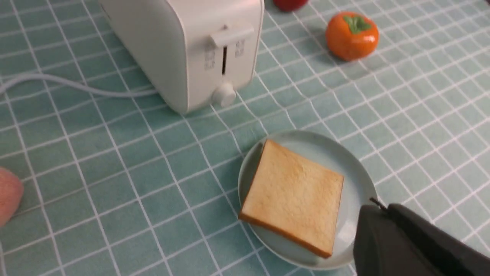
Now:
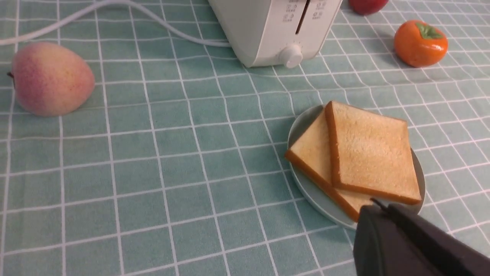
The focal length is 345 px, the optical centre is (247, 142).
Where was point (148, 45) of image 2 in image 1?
[71, 115]
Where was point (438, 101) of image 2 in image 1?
[379, 94]
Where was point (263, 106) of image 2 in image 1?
[207, 154]
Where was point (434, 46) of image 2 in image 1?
[365, 38]
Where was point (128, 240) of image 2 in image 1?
out of view
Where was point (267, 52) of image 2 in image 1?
[198, 99]
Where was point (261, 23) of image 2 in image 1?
[183, 78]
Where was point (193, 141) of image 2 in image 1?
[142, 216]
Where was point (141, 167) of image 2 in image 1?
[93, 264]
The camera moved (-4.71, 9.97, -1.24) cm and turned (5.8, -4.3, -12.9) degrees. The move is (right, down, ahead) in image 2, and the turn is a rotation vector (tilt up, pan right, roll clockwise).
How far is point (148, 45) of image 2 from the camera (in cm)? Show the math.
In image 1: (71, 115)
Lens distortion: small
Without the rotation = (71, 115) rotated by (-5.8, 4.3, 12.9) degrees = (110, 116)
Shift in y = 116 - 45 = 71 px
Pixels from centre = 116 - 142 = -26 px
Depth = (focal length * move down - pixels from centre * move ahead) / shift = (345 * 9.97 - (-26) * (-1.24)) / 71 = (3439.65 - 32.24) / 71 = 3407.41 / 71 = 48.0 cm
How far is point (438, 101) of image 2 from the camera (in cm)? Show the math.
In image 1: (379, 94)
Lens distortion: small
Without the rotation = (379, 94) rotated by (-5.8, 4.3, 12.9) degrees = (412, 162)
Shift in y = 162 - 101 = 61 px
Pixels from centre = 162 - 142 = 20 px
Depth = (focal length * move down - pixels from centre * move ahead) / shift = (345 * 9.97 - 20 * (-1.24)) / 61 = (3439.65 - (-24.8)) / 61 = 3464.45 / 61 = 56.8 cm
